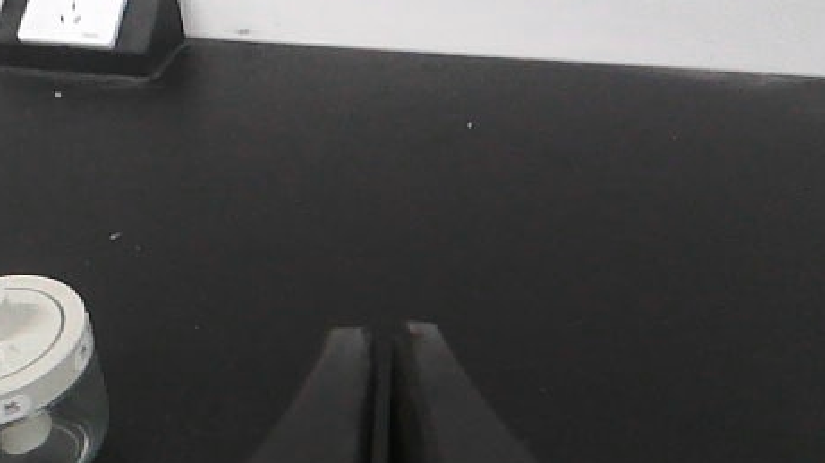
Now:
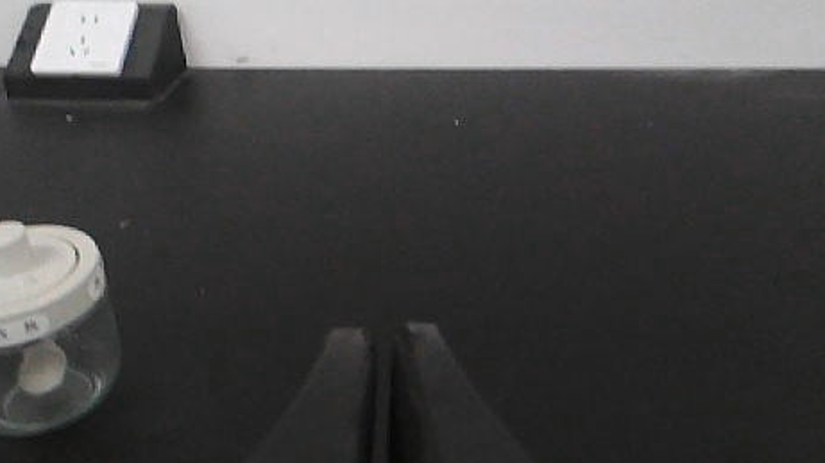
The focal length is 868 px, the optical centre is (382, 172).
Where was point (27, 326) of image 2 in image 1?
[7, 407]
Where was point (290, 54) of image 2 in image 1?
[295, 27]
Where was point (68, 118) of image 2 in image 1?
[57, 94]
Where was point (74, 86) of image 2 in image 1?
[64, 57]
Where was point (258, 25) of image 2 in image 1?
out of view
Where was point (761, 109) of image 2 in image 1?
[793, 123]
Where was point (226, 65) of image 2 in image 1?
[226, 36]
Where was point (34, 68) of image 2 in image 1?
[22, 35]
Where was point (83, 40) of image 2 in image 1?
[74, 6]
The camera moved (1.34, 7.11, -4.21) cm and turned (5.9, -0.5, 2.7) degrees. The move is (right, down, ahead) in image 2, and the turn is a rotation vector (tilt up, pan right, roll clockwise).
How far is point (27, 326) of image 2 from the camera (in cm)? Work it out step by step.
Same point in image 1: (7, 407)
Lens distortion: small
Corrected for the turn = (7, 407) rotated by (-5.9, 0.5, -2.7) degrees = (17, 523)
Disparity in y = 523 - 326 = 197 px
Pixels from centre = 523 - 172 = 351 px
Depth = (focal length × move down - pixels from centre × move ahead) / disparity = (868 × 7.11 - 351 × (-4.21)) / 197 = (6171.48 - (-1477.71)) / 197 = 7649.19 / 197 = 38.8 cm
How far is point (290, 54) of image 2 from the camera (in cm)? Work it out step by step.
Same point in image 1: (295, 27)
Lens distortion: small
Corrected for the turn = (295, 27) rotated by (-5.9, 0.5, -2.7) degrees = (299, 122)
Disparity in y = 122 - 54 = 68 px
Pixels from centre = 122 - 172 = -50 px
Depth = (focal length × move down - pixels from centre × move ahead) / disparity = (868 × 7.11 - (-50) × (-4.21)) / 68 = (6171.48 - 210.5) / 68 = 5960.98 / 68 = 87.7 cm
